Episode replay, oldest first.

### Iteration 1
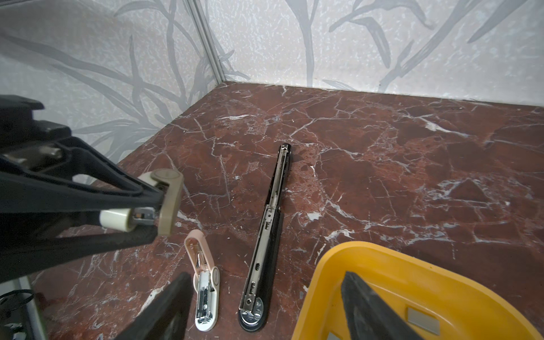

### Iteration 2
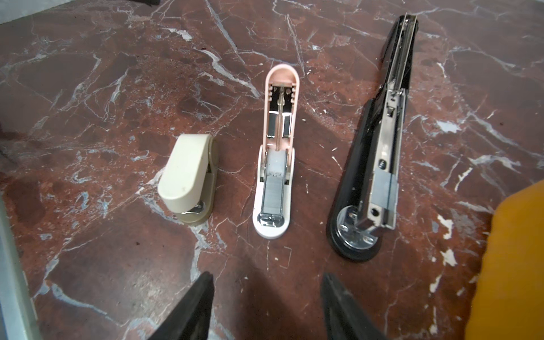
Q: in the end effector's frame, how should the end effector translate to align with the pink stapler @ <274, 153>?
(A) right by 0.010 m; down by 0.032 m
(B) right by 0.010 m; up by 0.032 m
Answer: (B) right by 0.010 m; up by 0.032 m
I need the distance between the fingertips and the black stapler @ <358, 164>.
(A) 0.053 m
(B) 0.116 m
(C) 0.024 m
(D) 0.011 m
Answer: (B) 0.116 m
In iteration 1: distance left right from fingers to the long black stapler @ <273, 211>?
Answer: right by 0.017 m
